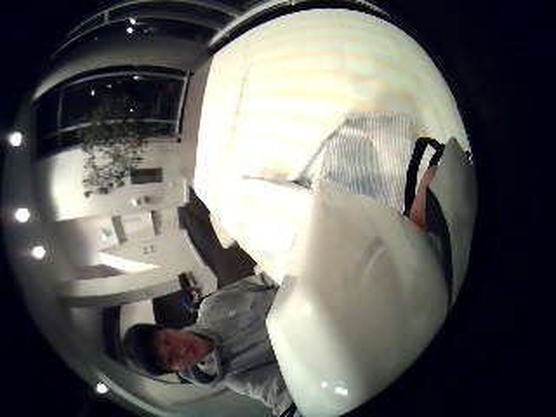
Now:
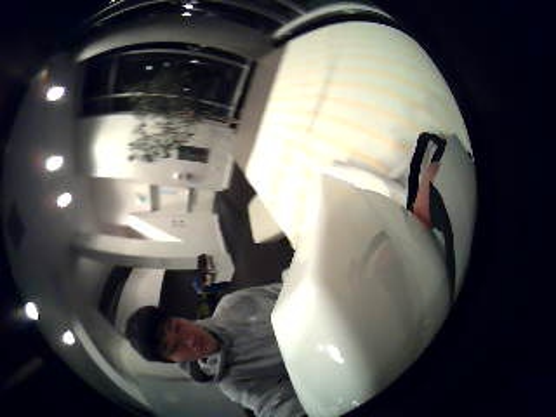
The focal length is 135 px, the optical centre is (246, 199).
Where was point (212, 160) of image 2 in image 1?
[167, 177]
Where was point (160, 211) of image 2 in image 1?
[128, 241]
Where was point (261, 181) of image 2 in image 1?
[208, 193]
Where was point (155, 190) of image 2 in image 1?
[117, 221]
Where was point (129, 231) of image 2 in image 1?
[105, 270]
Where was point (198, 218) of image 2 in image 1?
[168, 238]
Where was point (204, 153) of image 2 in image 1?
[157, 173]
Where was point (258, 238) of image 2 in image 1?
[224, 244]
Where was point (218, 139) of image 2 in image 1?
[167, 156]
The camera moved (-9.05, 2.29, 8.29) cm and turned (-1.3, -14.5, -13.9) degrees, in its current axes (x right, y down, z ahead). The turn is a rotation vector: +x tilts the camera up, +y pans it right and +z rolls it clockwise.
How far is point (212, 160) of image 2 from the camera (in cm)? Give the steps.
In image 1: (167, 177)
Lens distortion: too large to triangulate
Estimated depth ≈ 281.0 cm
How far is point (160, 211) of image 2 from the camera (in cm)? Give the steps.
In image 1: (128, 241)
Lens distortion: too large to triangulate
Estimated depth ≈ 328.7 cm
